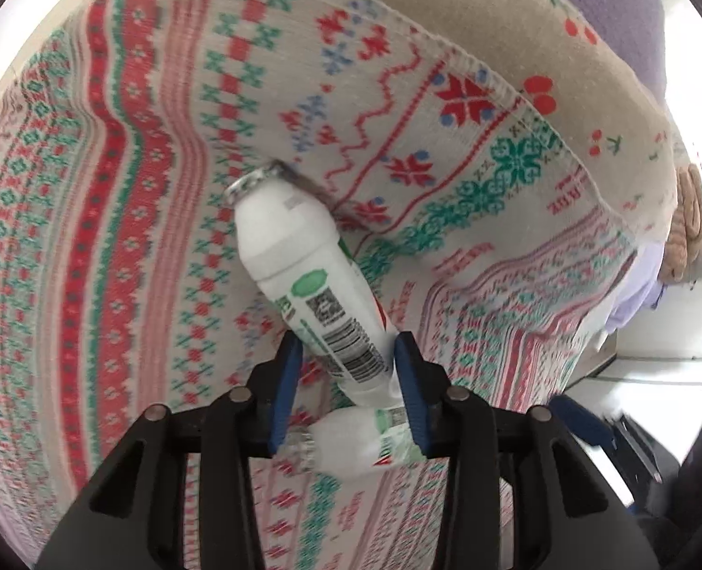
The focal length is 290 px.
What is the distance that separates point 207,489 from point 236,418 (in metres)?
0.03

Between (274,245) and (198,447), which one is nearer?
(198,447)

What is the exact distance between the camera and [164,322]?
0.419 feet

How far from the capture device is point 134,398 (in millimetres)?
117

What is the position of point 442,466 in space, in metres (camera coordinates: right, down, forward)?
(0.083, 0.166, 0.216)

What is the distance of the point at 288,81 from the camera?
3.37 inches

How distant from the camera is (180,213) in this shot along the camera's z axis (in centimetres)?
13.1

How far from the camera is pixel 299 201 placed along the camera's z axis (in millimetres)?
105

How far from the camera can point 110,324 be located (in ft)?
0.37

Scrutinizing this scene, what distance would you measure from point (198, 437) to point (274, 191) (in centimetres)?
8.9

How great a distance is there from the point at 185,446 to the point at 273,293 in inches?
2.57

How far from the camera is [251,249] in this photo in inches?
4.01

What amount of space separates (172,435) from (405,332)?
0.321 ft

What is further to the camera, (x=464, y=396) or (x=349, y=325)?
(x=349, y=325)

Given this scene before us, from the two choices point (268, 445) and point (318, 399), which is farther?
point (318, 399)

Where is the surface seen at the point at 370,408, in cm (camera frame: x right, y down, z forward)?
(1.0, 6.0, 13.2)

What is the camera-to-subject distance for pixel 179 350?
13.1cm
